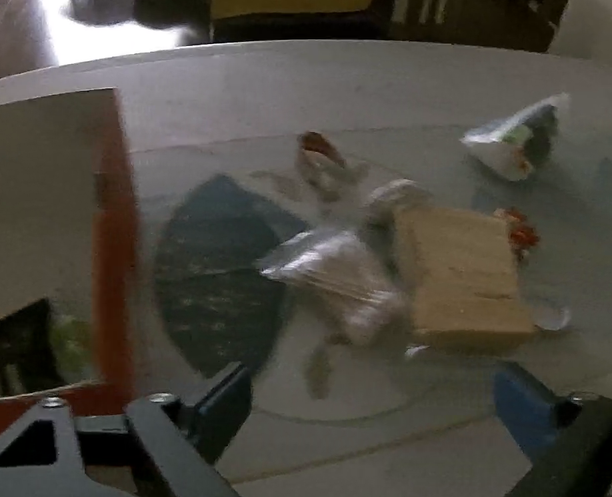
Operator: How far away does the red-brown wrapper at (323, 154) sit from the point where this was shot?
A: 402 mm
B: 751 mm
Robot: A: 402 mm
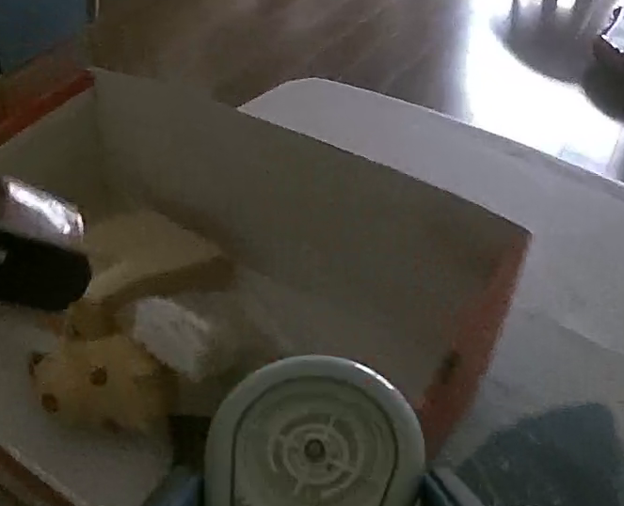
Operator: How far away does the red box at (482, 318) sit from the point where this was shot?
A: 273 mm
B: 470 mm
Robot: A: 273 mm
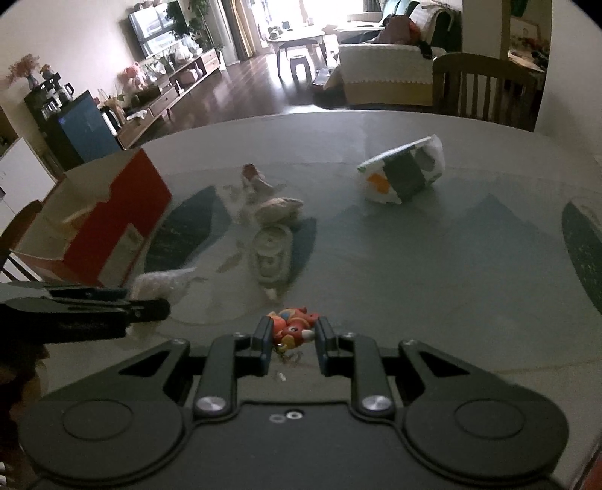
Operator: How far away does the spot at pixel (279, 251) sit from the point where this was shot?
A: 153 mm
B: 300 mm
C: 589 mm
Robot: B: 300 mm
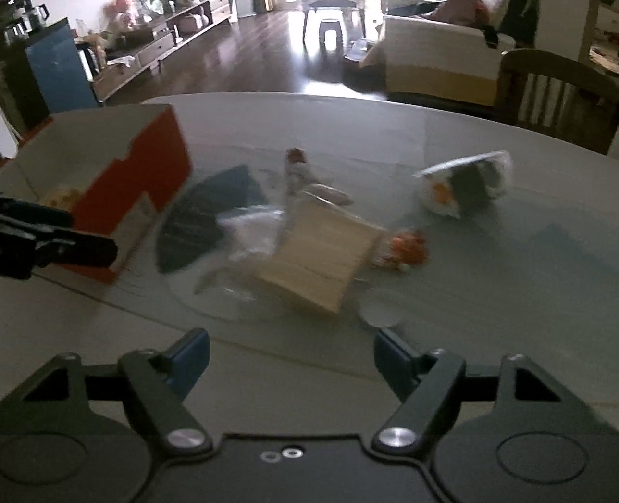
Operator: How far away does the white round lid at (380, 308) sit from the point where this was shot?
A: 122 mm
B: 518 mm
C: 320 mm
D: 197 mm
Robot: C: 320 mm
